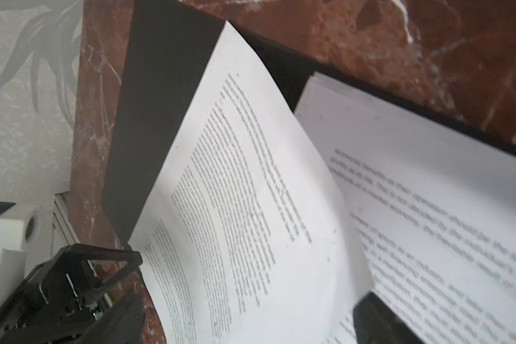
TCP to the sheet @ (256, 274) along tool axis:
0.08 meters
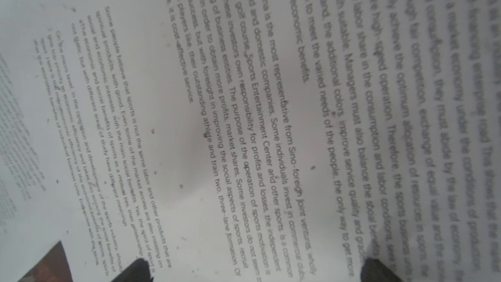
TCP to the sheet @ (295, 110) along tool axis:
0.03 meters
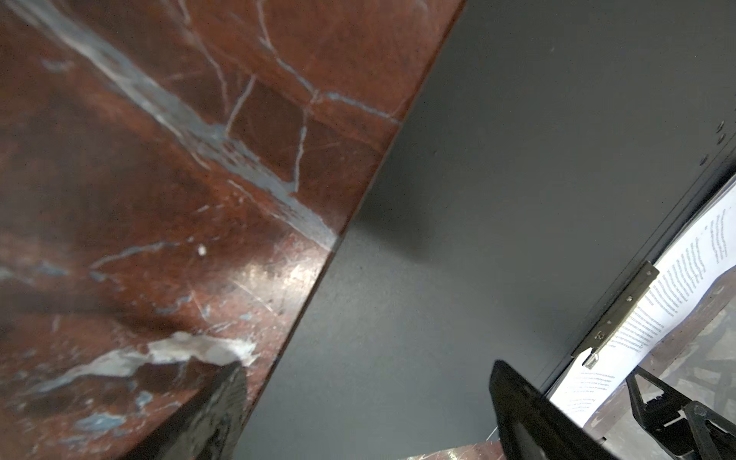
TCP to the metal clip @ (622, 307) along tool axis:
0.11 meters
